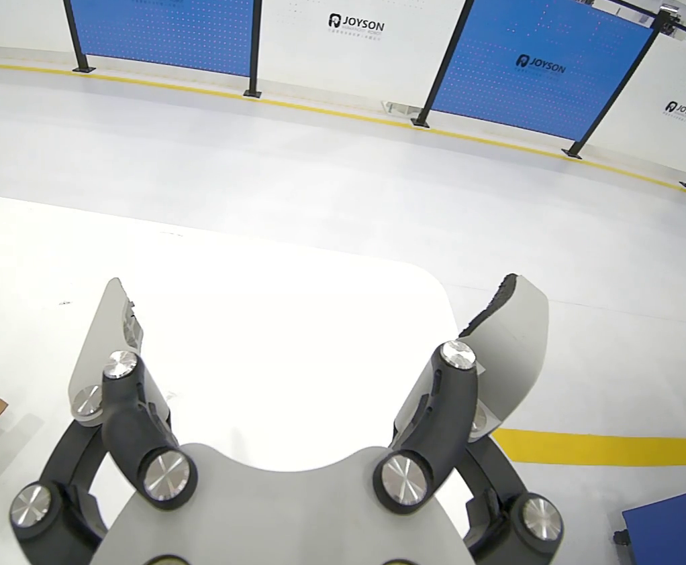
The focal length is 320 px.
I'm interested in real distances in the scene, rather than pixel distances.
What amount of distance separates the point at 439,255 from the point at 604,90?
2333 millimetres

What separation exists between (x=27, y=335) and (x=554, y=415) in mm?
1446

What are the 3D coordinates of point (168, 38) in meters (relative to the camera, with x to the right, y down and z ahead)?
(-1.266, -1.771, 2.041)

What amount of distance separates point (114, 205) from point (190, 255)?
1.31m

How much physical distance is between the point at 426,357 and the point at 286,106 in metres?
2.58

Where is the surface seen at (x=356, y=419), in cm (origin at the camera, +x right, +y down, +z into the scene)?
(0.7, 12.5, 30.3)

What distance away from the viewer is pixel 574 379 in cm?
134.1

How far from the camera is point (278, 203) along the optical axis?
1.61 m

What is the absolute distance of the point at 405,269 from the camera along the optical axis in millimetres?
452

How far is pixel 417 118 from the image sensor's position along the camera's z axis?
8.816ft

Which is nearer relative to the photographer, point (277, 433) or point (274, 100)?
point (277, 433)

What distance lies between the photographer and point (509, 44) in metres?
2.29

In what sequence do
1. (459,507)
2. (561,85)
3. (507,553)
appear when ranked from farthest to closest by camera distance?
(561,85)
(459,507)
(507,553)

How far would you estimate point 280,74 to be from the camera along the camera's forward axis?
228.5 cm

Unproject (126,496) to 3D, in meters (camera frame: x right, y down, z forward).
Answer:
(-0.156, 0.155, 0.217)

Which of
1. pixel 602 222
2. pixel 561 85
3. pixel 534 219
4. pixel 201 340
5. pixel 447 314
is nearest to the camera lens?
pixel 201 340

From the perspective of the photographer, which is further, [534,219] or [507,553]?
[534,219]

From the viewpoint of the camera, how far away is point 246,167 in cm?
174.9

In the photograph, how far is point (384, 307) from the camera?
39.9cm

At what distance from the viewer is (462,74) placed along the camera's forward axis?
2.42 meters

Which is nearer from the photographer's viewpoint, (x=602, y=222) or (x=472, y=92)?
(x=602, y=222)

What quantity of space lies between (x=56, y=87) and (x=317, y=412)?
9.580 feet

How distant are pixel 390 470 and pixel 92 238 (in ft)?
1.46
